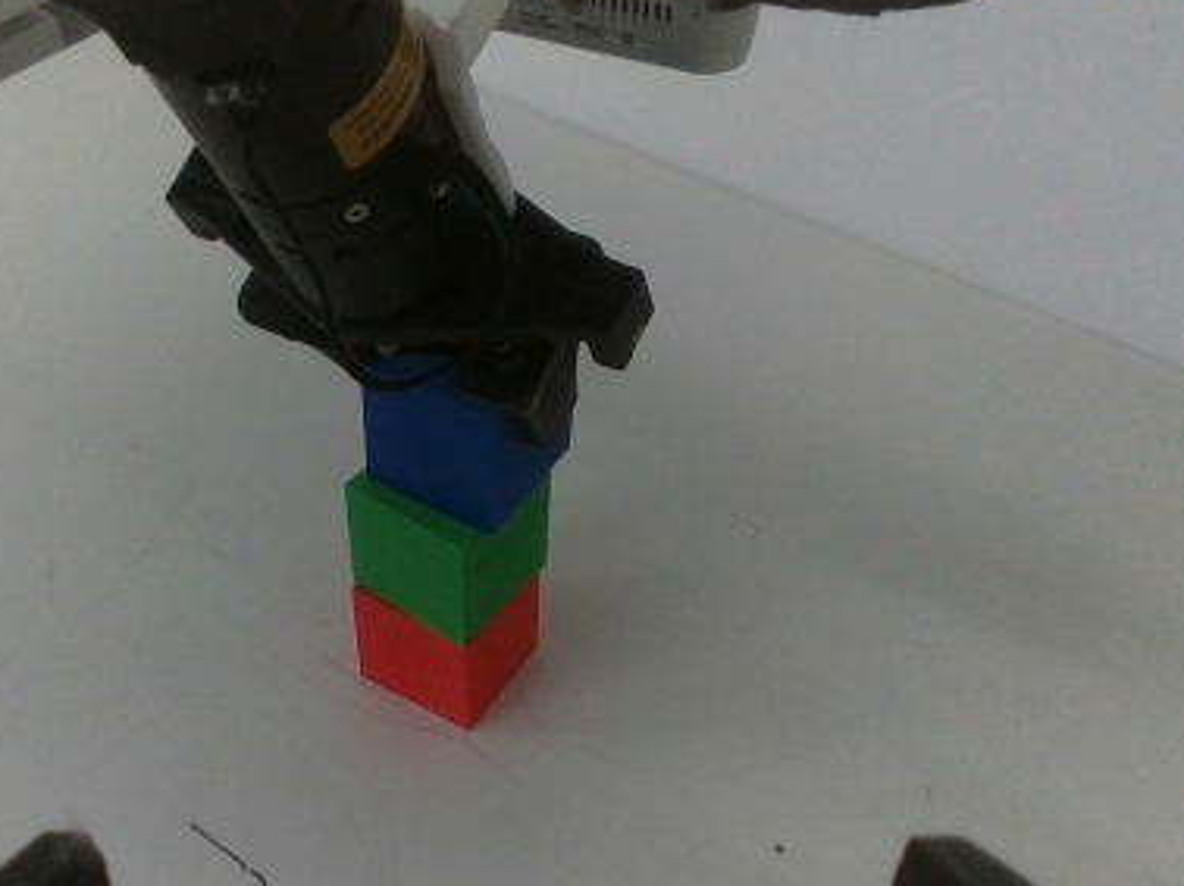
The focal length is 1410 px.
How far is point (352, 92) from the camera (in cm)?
28.2
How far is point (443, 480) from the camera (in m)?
0.44
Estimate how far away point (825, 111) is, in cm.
70.9
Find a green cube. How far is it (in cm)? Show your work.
Location: (446, 571)
Edges: (353, 556), (544, 563)
Size in the image = sqrt((544 - 353)**2 + (563 - 556)**2) = 191 px
Physical size ~ 6.8 cm
Depth = focal length * physical size / size in the image = 1410 * 6.8 / 191 = 50.2 cm
